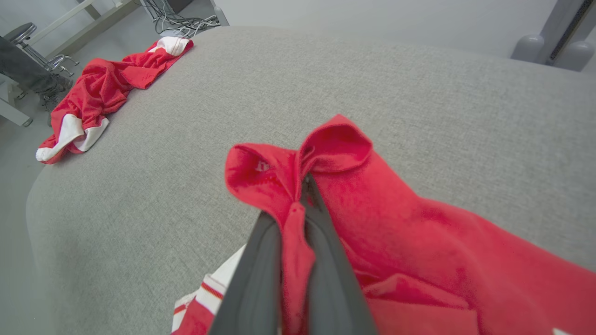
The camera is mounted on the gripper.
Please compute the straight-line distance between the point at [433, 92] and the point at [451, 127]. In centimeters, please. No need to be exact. Around 5 centimeters
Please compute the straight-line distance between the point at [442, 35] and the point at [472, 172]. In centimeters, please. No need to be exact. Around 45 centimeters
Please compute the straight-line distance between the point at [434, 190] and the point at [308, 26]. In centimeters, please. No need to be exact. Around 67 centimeters
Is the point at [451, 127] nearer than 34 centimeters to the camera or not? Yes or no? Yes
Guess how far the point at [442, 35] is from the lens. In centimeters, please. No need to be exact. Around 46 centimeters
